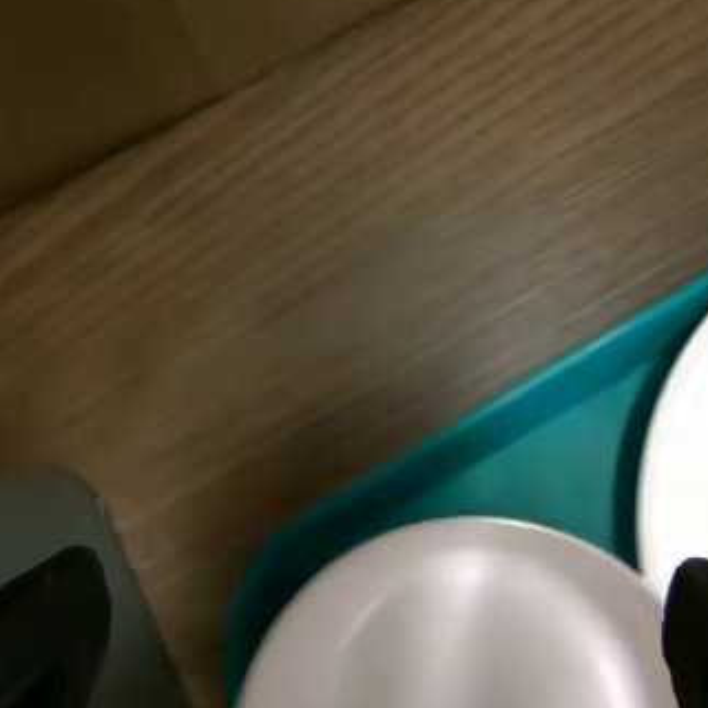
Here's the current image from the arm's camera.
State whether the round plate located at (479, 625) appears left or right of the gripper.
right
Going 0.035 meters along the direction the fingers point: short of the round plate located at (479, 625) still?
yes
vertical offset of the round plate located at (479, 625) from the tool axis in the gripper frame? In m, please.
down: 0.069 meters
